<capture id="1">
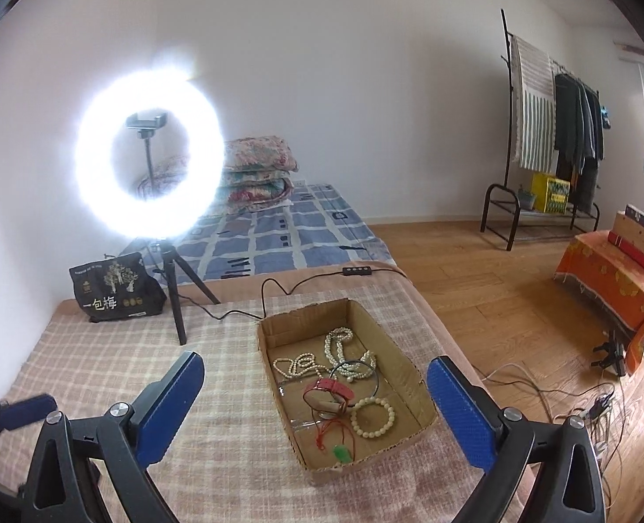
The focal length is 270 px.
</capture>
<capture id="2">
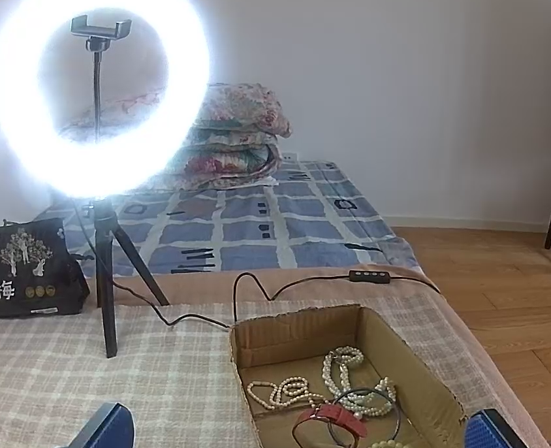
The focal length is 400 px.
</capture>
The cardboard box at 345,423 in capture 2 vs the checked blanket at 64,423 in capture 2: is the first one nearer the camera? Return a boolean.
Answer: true
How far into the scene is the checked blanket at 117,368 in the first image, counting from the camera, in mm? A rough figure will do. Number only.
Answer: 370
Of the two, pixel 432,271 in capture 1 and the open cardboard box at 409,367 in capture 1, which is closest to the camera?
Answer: open cardboard box at 409,367 in capture 1
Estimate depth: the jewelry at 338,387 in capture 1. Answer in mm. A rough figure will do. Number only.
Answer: 303
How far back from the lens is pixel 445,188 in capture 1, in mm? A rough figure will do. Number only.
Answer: 1788
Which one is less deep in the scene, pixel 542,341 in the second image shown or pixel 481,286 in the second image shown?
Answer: pixel 542,341 in the second image shown
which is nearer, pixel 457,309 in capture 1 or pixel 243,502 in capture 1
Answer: pixel 243,502 in capture 1
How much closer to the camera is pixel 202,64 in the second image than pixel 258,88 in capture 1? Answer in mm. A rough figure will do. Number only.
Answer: 913
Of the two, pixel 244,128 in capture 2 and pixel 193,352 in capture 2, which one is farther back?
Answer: pixel 244,128 in capture 2
